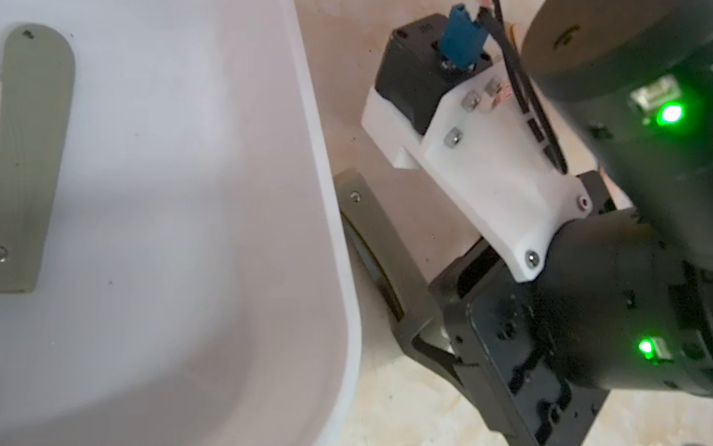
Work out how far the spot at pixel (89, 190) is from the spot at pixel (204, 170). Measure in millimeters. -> ~45mm
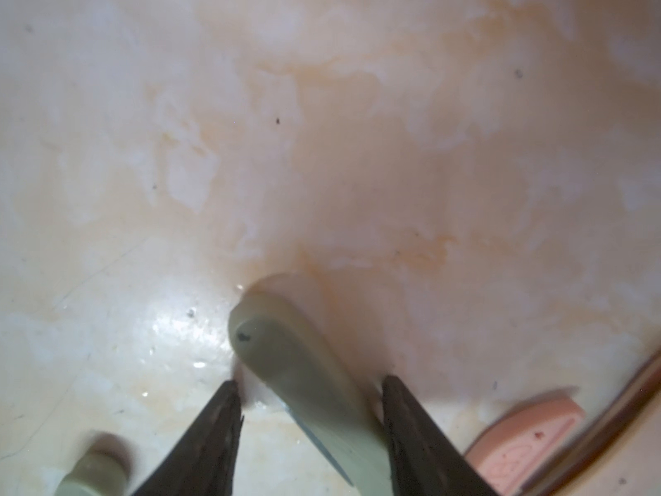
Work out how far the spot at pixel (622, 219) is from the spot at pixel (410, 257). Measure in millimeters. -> ~61mm
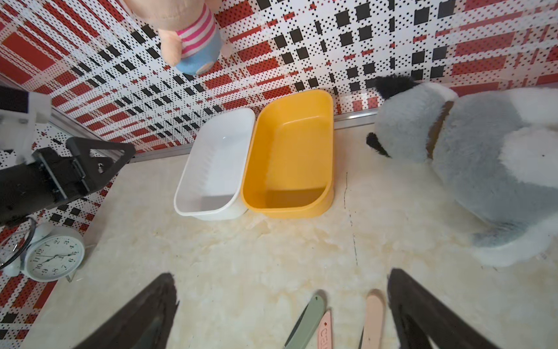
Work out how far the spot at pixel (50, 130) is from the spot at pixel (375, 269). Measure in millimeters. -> ~880mm
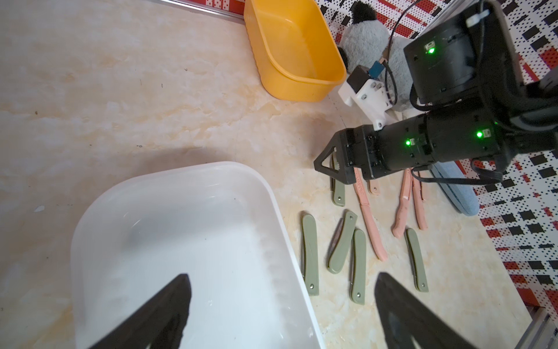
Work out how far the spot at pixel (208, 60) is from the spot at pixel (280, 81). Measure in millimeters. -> ~128mm
